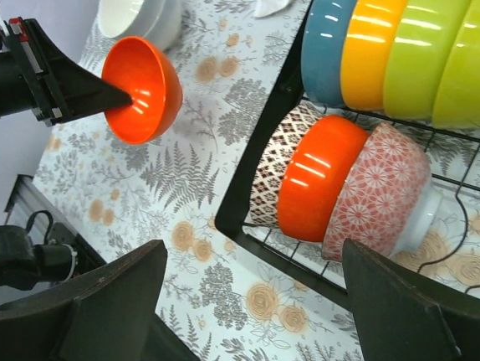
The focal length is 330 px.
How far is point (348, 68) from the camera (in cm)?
24.5
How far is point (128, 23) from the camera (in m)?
0.438
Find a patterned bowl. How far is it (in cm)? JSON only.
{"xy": [388, 200], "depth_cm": 20.3}
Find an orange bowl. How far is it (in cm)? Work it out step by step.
Pixel: (137, 69)
Edge pixels: (138, 37), (146, 142)
Span in pixels = sqrt((146 - 138)^2 + (142 - 37)^2) = 105 px
Actual span: about 11.0 cm
Distance from the camera = focal length * actual span / span in pixels = 330 * 11.0 / 105 = 34.6 cm
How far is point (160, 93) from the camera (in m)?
0.388
